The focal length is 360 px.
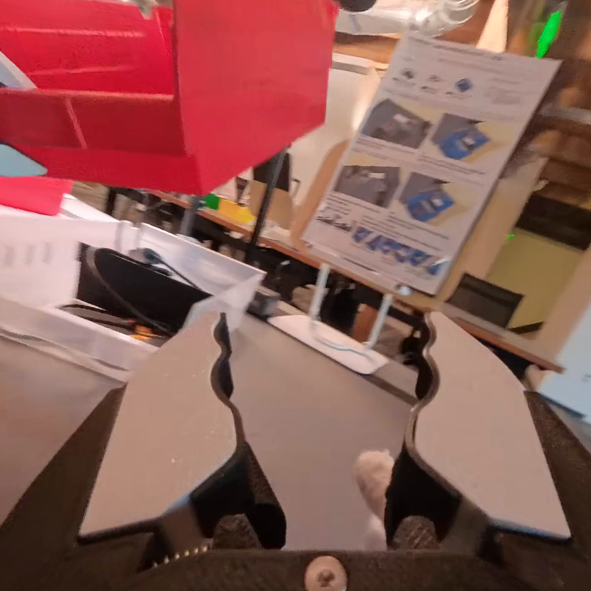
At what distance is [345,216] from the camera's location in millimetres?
679

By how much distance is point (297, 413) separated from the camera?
0.400 m

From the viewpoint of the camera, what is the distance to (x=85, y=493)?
0.064 metres

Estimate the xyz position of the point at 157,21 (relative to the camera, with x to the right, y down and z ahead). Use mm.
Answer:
(-147, -293, 443)

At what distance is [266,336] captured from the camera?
61.0 centimetres

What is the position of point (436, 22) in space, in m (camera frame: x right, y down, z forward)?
(1.122, -2.093, 2.962)

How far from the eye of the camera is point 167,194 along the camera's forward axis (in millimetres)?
2537

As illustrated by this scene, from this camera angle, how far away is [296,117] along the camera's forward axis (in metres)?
0.328

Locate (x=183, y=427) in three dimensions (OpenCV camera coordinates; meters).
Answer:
(-0.024, 0.030, 0.077)

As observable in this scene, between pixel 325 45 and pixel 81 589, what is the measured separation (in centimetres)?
40.3

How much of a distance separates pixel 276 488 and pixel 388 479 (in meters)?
0.092

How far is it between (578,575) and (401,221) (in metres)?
0.624

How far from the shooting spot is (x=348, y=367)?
23.59 inches

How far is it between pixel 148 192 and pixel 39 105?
2713 millimetres

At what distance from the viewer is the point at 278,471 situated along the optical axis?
298mm

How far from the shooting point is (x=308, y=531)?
24.5 centimetres

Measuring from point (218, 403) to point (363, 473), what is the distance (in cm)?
25.8

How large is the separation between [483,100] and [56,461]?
2.490 feet
